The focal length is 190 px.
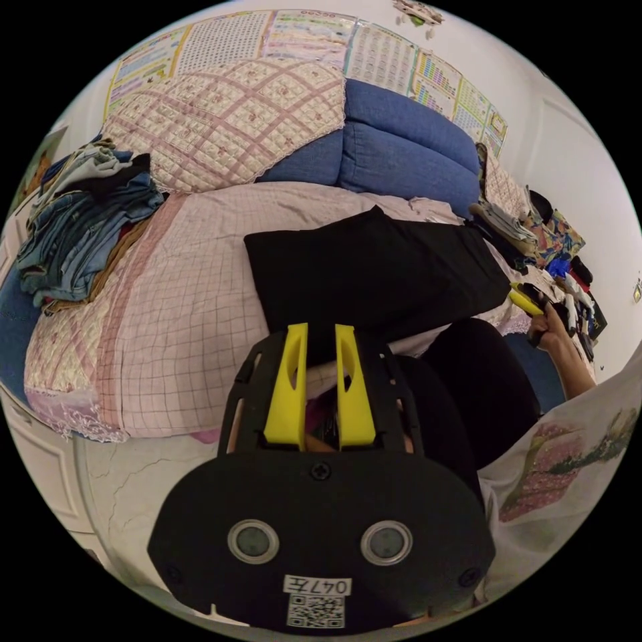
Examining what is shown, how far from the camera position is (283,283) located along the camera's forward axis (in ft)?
2.13

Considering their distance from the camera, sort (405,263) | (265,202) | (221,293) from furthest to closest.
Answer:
(265,202)
(405,263)
(221,293)

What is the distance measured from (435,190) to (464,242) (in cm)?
137.2

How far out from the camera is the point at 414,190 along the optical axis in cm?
174.9

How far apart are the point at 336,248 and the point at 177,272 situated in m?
0.71

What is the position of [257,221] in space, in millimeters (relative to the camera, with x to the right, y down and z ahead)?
(-400, -626, 964)

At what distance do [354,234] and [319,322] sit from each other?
0.60 meters

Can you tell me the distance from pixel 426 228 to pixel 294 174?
50.49 inches

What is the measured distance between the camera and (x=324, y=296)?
2.121 ft

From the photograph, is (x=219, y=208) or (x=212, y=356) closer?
(x=212, y=356)

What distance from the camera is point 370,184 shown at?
1664mm

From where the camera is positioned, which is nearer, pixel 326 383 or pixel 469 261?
pixel 326 383

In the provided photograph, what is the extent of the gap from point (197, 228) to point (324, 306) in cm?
94.7

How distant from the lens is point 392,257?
2.798 ft

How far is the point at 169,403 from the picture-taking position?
0.39 meters

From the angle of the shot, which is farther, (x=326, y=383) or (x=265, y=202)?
(x=265, y=202)

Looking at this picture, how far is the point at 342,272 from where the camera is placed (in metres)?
0.73

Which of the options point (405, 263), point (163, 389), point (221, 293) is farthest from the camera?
point (405, 263)

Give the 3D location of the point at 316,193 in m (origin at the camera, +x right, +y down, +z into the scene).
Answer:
(-0.074, -1.153, 1.376)

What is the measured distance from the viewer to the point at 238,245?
784 mm

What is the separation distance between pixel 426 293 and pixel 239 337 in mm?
757

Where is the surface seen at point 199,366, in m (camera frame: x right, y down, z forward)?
(-0.356, 0.107, 0.458)

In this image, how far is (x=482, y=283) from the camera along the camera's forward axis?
890 mm
